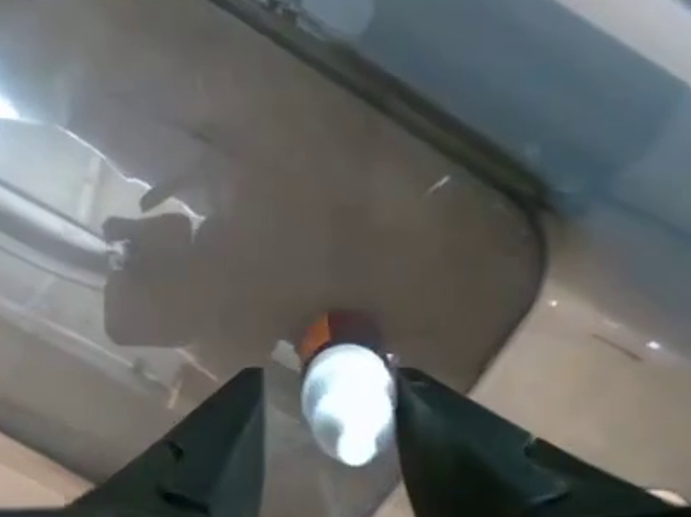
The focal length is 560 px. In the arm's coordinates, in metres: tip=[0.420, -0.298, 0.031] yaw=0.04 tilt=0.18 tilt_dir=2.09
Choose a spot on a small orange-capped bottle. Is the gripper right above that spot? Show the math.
Small orange-capped bottle: pixel (346, 396)
Where the gripper would land: (335, 390)
Gap right in the picture ≈ 0.001 m
Gap up in the picture ≈ 0.002 m
Picture right, in the arm's axes = (cos(yaw), sin(yaw)) = (cos(0.04), sin(0.04)) = (0.999, 0.040)
Picture up, in the arm's axes = (-sin(yaw), cos(yaw)) = (-0.040, 0.999)
Move = gap right * picture right + gap up * picture up = 0.001 * (0.999, 0.040) + 0.002 * (-0.040, 0.999) = (0.001, 0.002) m
Target = tip + move = (0.420, -0.298) + (0.001, 0.002) = (0.421, -0.296) m
Distance to move = sqrt(0.001^2 + 0.002^2) = 0.002 m
Lined up (within 0.02 m)? 0.002 < 0.02, so yes
